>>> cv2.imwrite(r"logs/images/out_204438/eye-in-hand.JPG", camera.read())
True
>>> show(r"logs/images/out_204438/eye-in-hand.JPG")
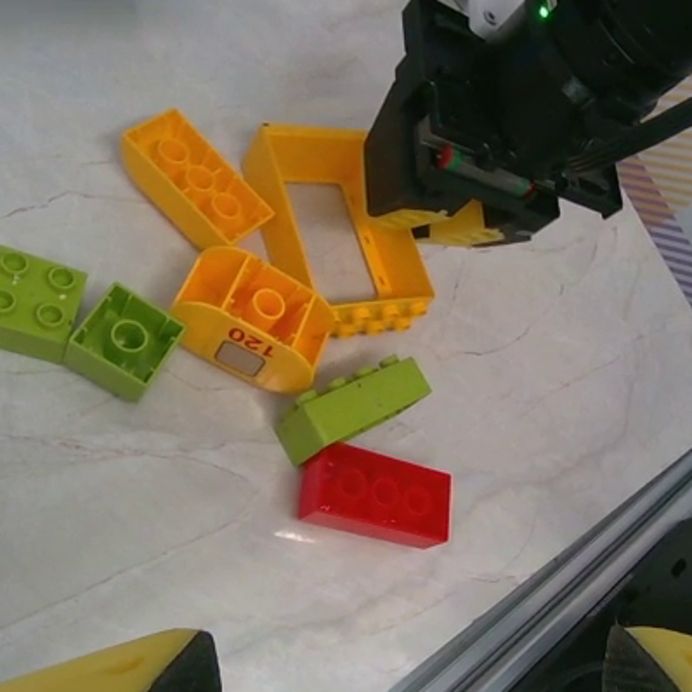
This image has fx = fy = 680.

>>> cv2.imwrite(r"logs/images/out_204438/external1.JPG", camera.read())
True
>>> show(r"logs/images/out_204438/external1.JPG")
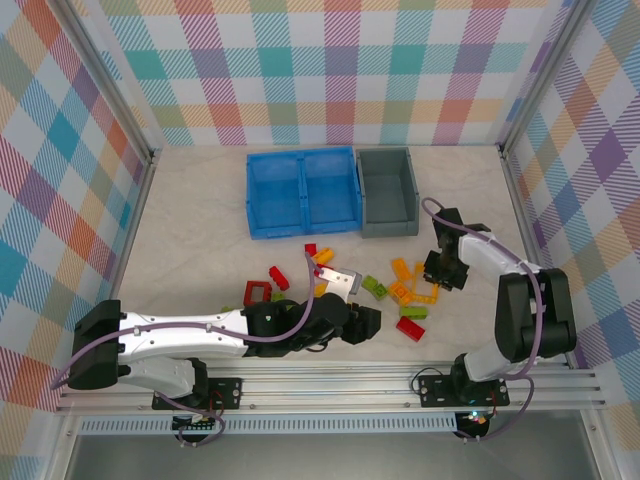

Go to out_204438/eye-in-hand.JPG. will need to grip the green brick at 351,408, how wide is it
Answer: 0.024 m
